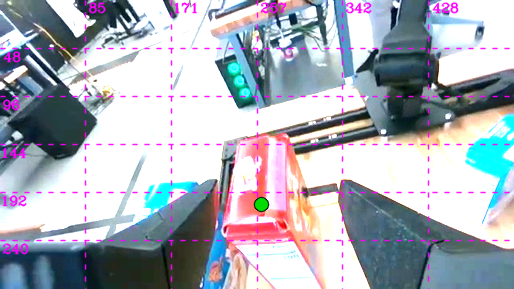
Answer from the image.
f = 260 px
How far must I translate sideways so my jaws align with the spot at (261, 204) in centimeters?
left 0.9 centimetres
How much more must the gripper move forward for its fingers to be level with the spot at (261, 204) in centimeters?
approximately 3.0 centimetres
